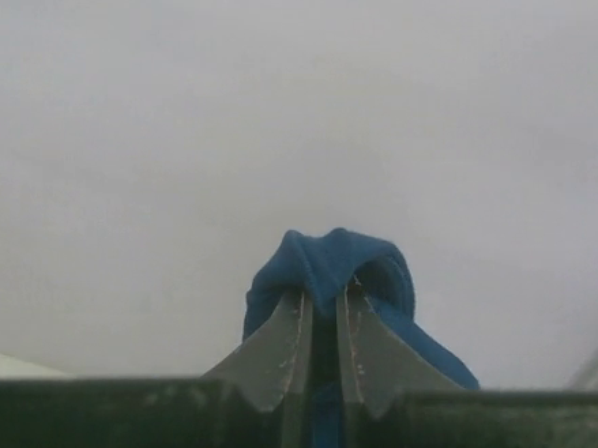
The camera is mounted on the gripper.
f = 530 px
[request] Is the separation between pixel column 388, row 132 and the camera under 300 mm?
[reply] no
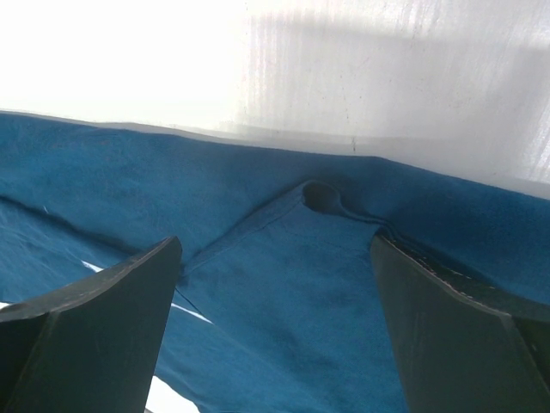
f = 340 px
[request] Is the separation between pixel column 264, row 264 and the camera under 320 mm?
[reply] yes
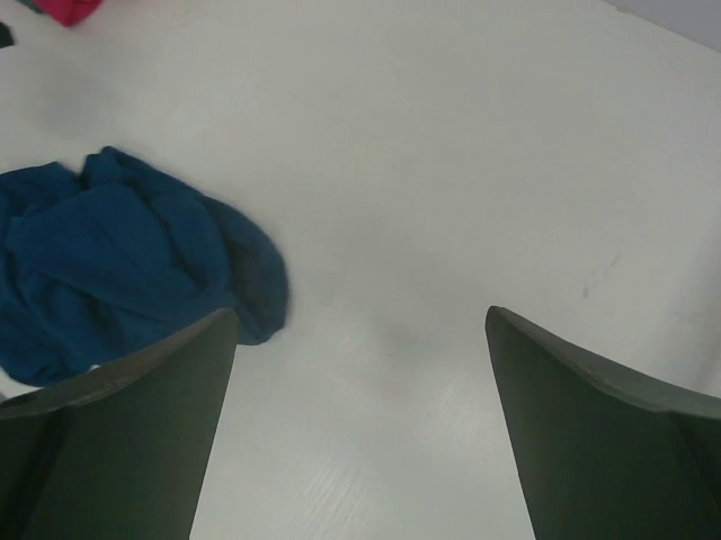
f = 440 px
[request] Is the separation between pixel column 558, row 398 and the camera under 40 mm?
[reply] no
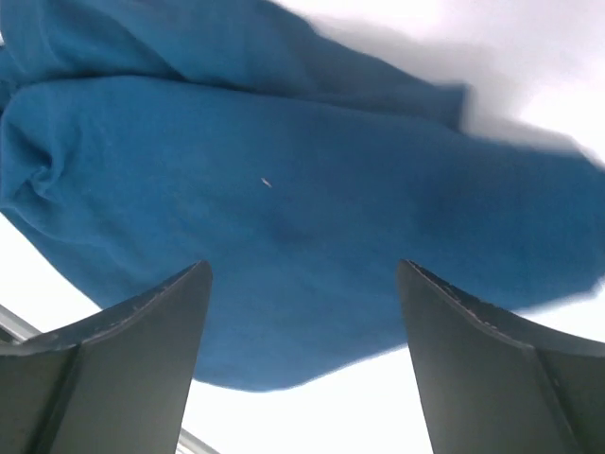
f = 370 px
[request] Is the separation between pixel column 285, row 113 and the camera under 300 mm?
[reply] yes
